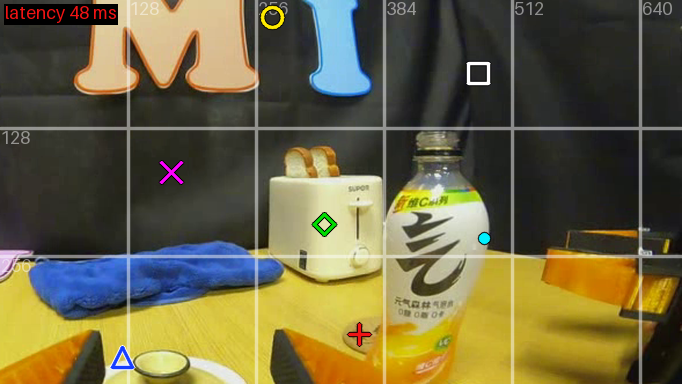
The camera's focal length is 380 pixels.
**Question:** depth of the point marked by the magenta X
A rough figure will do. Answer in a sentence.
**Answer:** From the look of it, the point marked by the magenta X is 608 millimetres from the camera.

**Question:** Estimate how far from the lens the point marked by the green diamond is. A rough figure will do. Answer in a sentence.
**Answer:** The z-distance from the camera to the point marked by the green diamond is 487 millimetres.

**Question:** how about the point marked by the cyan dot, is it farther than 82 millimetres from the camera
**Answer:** yes

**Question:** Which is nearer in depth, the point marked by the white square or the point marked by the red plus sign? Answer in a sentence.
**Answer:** When the point marked by the white square and the point marked by the red plus sign are compared by distance to the camera, the closer is the point marked by the red plus sign.

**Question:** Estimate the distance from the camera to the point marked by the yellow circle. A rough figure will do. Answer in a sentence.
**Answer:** The distance between the lens and the point marked by the yellow circle is 696 millimetres.

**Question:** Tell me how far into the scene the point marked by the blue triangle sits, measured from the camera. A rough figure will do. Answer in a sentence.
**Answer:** The z-distance from the camera to the point marked by the blue triangle is 239 millimetres.

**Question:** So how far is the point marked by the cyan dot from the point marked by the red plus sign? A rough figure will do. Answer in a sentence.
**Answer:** The estimated distance from the point marked by the red plus sign to the point marked by the cyan dot is 182 millimetres.

